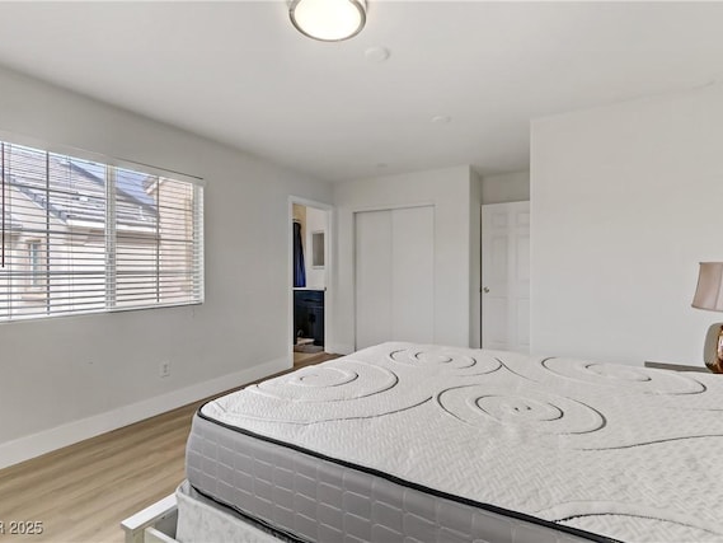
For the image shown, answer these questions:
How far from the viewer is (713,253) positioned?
7.85 ft

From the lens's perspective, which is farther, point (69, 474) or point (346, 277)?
point (346, 277)

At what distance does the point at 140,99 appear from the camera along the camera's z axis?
8.84ft

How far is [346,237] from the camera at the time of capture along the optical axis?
16.8ft

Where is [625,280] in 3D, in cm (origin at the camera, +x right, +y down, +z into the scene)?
(193, 7, 265)

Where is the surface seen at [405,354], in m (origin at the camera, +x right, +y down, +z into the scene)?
(0.23, 0.43, 1.94)

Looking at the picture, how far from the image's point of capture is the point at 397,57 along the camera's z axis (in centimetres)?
213

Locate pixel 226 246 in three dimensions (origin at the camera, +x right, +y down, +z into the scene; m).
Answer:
(-1.30, -0.25, 3.70)

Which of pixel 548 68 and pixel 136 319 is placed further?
pixel 136 319

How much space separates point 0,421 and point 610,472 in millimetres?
3064

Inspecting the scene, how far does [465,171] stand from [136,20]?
333 centimetres

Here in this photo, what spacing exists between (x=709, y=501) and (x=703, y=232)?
97.3 inches

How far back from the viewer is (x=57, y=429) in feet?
8.27

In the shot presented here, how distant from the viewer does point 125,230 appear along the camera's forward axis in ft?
9.53

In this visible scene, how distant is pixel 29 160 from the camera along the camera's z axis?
242 cm

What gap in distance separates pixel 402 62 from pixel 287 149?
6.10 ft

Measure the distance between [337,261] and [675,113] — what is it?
3772mm

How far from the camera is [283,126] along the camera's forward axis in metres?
3.17

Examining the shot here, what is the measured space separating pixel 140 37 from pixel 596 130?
3.01m

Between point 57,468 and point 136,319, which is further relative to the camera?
point 136,319

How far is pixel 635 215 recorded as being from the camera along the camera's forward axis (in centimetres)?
262

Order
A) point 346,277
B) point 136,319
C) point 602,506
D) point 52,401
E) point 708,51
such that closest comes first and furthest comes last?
point 602,506 → point 708,51 → point 52,401 → point 136,319 → point 346,277

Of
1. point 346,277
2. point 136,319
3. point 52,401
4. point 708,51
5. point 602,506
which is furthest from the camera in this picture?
point 346,277
